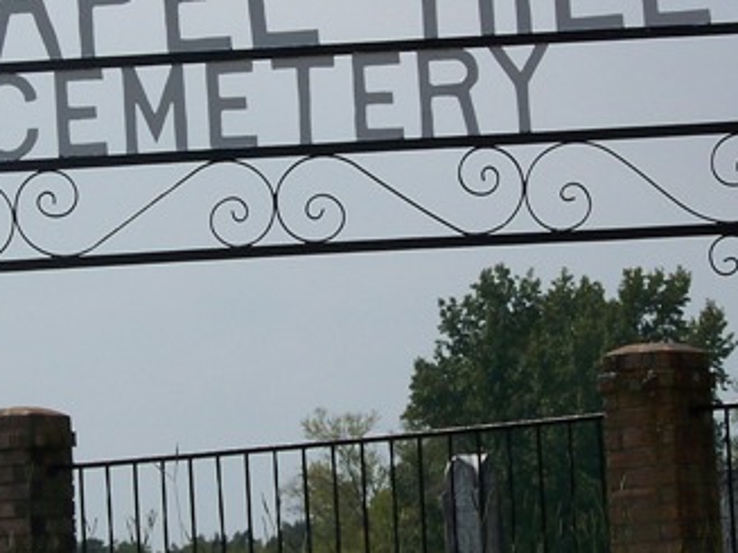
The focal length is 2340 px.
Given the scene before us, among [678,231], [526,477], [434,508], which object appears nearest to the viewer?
[678,231]

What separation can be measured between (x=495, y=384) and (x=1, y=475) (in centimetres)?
4783

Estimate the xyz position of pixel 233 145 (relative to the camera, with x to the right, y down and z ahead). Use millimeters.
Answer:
(-616, -595, 10594)

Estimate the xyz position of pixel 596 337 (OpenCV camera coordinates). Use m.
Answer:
(5.77, 1.54, 59.32)

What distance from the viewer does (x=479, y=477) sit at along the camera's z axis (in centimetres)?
1246

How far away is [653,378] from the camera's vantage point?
1168 centimetres

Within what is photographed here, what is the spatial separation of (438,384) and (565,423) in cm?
4856

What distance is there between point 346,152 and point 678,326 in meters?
48.6

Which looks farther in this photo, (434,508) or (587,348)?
(587,348)

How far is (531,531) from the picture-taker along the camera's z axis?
21.3 m

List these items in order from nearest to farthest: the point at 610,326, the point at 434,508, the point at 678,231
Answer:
the point at 678,231
the point at 434,508
the point at 610,326

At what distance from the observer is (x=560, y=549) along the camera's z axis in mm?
15056

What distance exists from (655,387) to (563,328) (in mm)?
49924

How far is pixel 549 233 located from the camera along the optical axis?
34.6ft

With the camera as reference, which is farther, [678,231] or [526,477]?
[526,477]

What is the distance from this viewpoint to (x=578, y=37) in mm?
10648

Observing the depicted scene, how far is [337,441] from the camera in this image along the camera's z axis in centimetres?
1256

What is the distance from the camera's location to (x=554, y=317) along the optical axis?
62229mm

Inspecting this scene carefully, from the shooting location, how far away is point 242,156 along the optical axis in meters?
10.6

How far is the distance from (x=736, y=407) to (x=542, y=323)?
49802 mm

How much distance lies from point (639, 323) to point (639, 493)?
46416 mm

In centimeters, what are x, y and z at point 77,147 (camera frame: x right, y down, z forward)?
(-133, -59, 1061)
